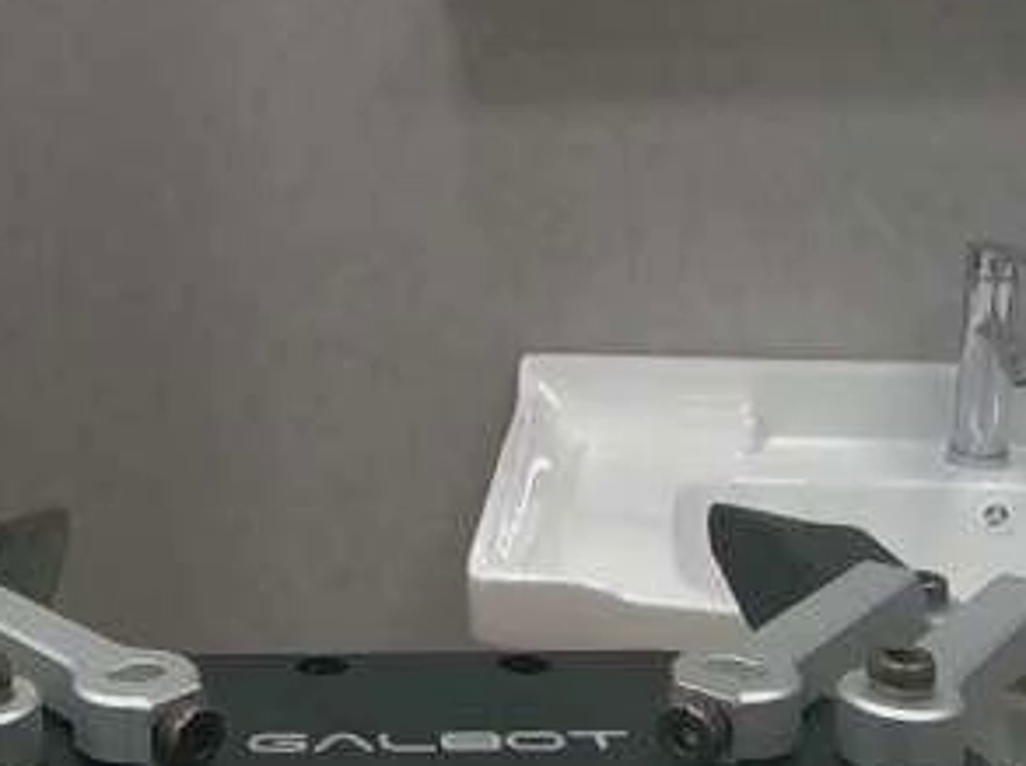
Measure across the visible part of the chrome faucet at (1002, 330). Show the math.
True size: about 18.6 cm
Edge pixels: (989, 463), (1011, 247)
Size in the image = sqrt((1011 - 989)^2 + (463 - 247)^2) = 217 px
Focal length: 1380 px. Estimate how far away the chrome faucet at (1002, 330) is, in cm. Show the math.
Depth = focal length * true size / size in the image = 1380 * 18.6 / 217 = 118.3 cm
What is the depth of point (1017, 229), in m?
1.173
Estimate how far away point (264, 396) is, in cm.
136.0
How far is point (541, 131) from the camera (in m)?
1.257
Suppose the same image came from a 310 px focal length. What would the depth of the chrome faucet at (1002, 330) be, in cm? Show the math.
Depth = focal length * true size / size in the image = 310 * 18.6 / 217 = 26.6 cm
